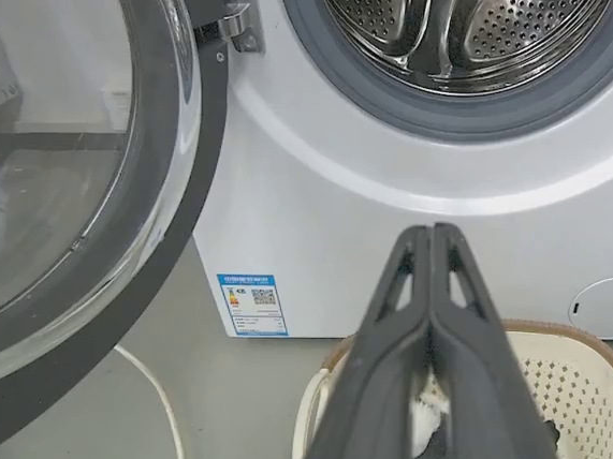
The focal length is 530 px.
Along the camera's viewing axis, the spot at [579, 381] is 19.8 inches out.
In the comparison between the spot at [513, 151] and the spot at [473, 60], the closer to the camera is the spot at [513, 151].
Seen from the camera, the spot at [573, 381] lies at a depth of 19.9 inches.
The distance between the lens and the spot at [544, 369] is 20.7 inches.
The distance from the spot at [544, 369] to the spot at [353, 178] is 11.4 inches.
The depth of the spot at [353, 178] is 21.9 inches.
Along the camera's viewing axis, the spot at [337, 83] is 19.9 inches out.
